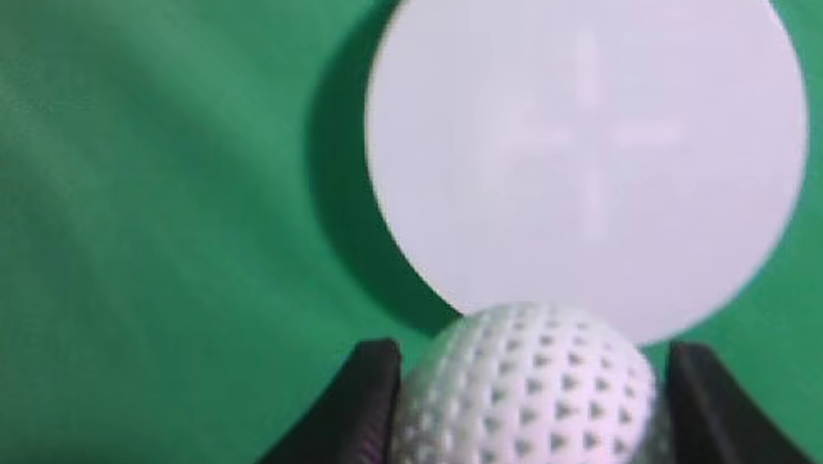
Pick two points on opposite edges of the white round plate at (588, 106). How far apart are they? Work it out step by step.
Physical size ≈ 11.8 cm
Opposite edges: (372, 77), (805, 155)
Size in the image = √((805 - 372)² + (155 - 77)²) = 440 px
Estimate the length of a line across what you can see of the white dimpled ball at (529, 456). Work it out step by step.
Physical size ≈ 3.4 cm
Opposite edges: (392, 456), (672, 456)
Size in the image = 672 - 392 = 280 px
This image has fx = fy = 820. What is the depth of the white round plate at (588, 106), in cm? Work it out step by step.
Depth = focal length × physical size / size in the image = 820 × 11.8 / 440 = 22.0 cm
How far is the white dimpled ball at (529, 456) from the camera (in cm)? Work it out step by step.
Depth = focal length × physical size / size in the image = 820 × 3.4 / 280 = 10.0 cm
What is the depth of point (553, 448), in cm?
9.5
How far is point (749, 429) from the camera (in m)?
0.093
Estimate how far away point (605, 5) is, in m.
0.219
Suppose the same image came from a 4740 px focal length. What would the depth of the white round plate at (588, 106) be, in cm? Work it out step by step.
Depth = focal length × physical size / size in the image = 4740 × 11.8 / 440 = 127.1 cm
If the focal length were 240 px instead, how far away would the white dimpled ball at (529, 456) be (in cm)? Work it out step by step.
Depth = focal length × physical size / size in the image = 240 × 3.4 / 280 = 2.9 cm
